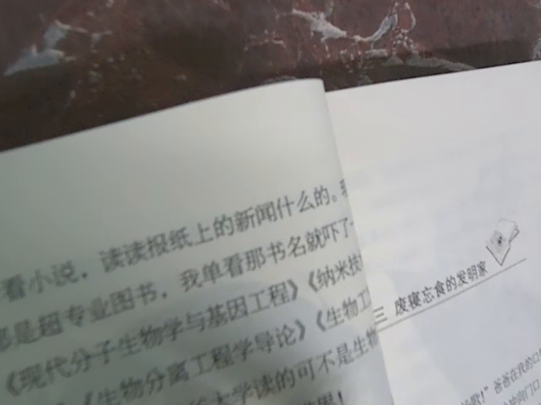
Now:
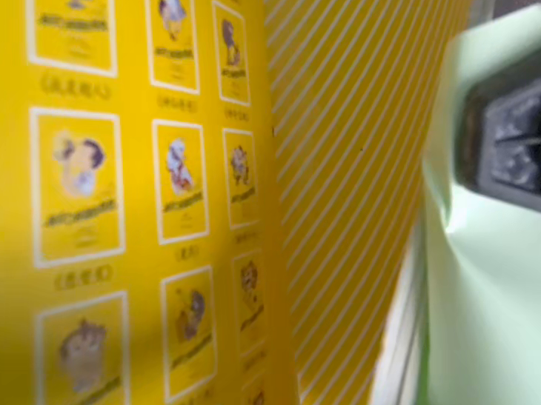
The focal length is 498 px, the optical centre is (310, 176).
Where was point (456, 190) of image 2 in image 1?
moved
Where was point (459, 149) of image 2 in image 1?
moved
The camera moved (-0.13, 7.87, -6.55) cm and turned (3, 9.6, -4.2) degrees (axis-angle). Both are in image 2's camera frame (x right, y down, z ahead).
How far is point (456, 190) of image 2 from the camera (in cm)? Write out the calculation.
Same point in image 1: it moved, so can't triangulate
Depth: about 8.3 cm
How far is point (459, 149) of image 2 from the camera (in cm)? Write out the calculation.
Same point in image 1: it moved, so can't triangulate
Depth: about 8.1 cm
